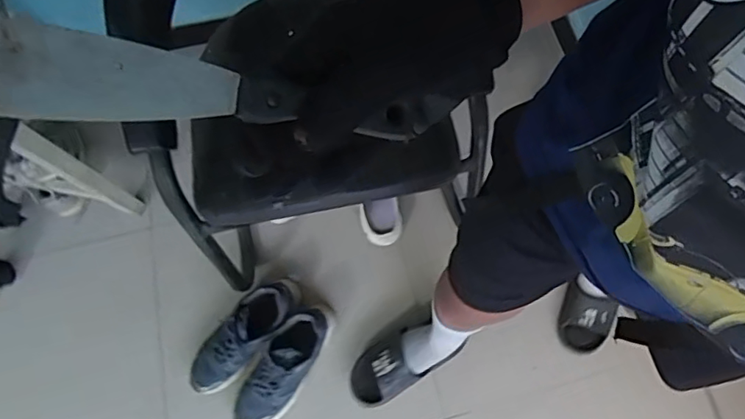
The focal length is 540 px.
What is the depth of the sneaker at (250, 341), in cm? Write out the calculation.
Opposite edges: (291, 278), (194, 390)
True size across the line of sight: about 33.0 cm
Size in pixels = sqrt((291 - 194)^2 + (390 - 278)^2) = 148 px
Depth = focal length * true size / size in pixels = 540 * 33.0 / 148 = 120.4 cm
